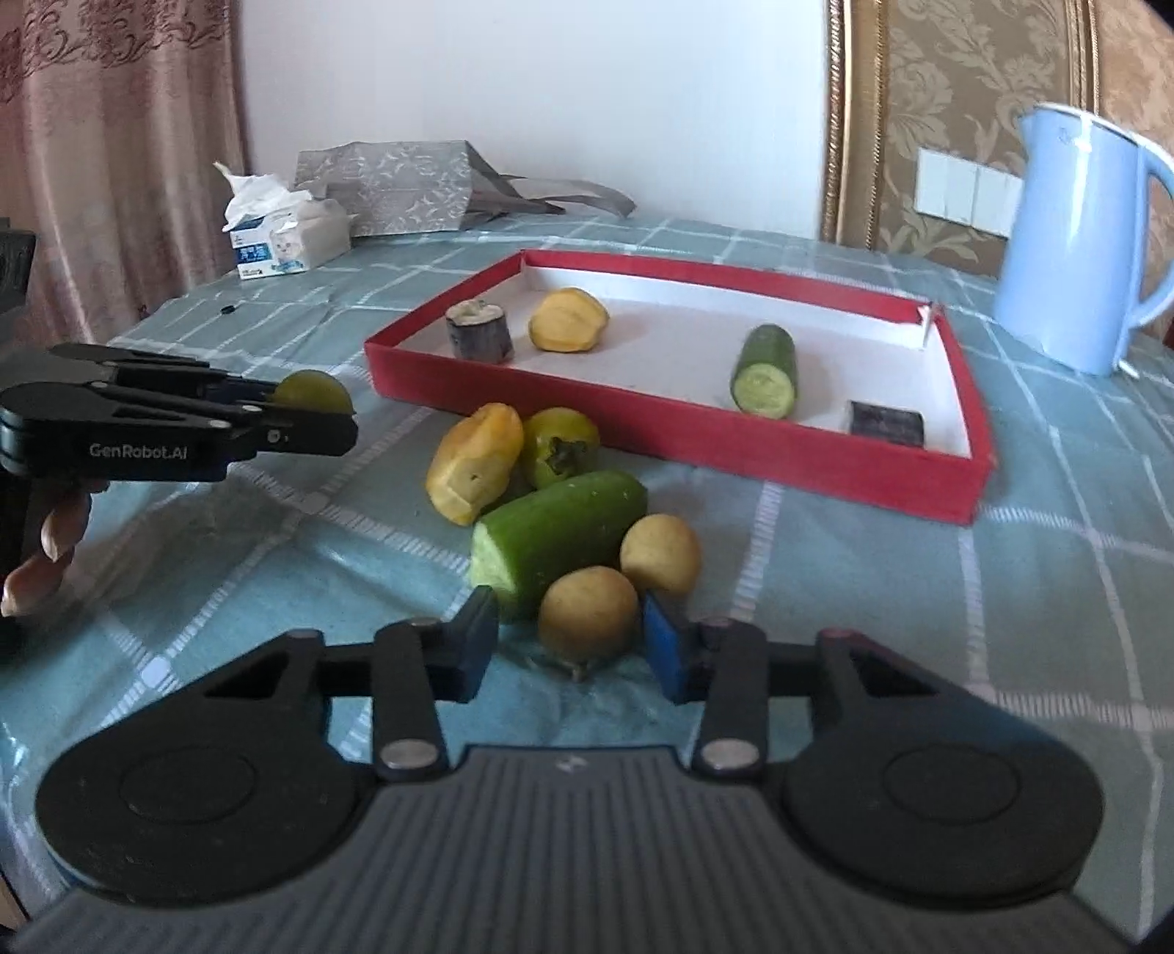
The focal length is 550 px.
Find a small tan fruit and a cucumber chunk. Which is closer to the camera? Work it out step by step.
Small tan fruit: at (588, 613), depth ≈ 14.6 cm
Cucumber chunk: at (560, 529), depth ≈ 16.7 cm
Compare the depths: 14.6 < 16.7
Closer: small tan fruit
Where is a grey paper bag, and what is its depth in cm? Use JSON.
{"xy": [385, 188], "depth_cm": 60.8}
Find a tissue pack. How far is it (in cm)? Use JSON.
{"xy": [285, 238], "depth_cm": 54.2}
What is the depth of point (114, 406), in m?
0.13
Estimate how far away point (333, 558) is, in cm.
19.8
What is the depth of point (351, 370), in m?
0.33
